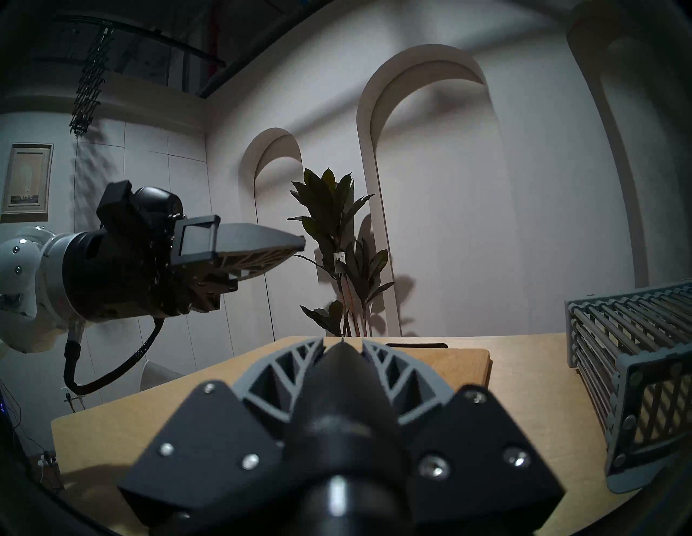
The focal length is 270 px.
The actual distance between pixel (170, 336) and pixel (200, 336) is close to 0.3 m.
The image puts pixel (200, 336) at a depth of 2.3 m.
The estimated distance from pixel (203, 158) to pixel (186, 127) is 0.3 m.
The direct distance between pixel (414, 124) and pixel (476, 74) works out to 0.5 m.
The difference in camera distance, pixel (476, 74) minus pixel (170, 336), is -0.7 m.
